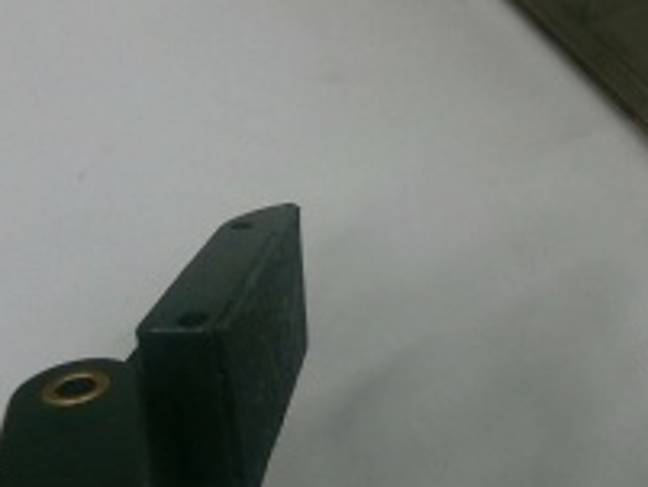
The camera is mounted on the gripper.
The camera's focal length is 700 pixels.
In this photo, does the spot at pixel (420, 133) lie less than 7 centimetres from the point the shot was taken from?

nope

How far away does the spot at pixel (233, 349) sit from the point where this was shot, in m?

approximately 0.074 metres

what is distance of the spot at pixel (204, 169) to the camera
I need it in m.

approximately 0.147 metres

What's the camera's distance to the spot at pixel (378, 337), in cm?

approximately 12.4 centimetres

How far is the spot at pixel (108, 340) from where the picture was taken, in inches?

approximately 4.9 inches

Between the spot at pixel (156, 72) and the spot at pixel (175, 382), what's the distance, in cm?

approximately 10.7 centimetres

